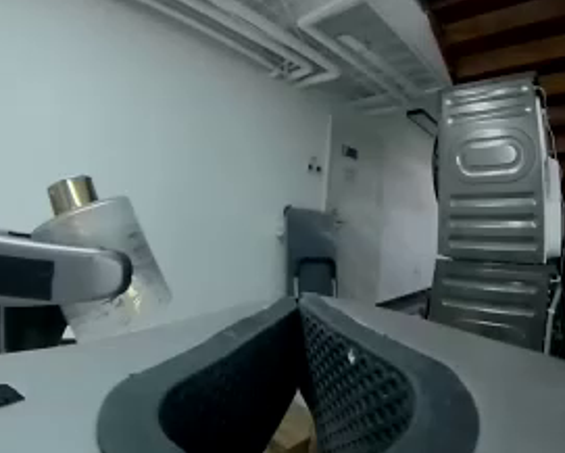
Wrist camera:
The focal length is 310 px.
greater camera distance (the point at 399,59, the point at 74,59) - the point at 399,59
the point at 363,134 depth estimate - 3.4 metres
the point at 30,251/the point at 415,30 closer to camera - the point at 30,251
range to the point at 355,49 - 2.0 metres
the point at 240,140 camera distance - 2.3 metres
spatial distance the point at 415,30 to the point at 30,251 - 2.3 metres
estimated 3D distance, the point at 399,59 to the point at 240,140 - 1.7 metres
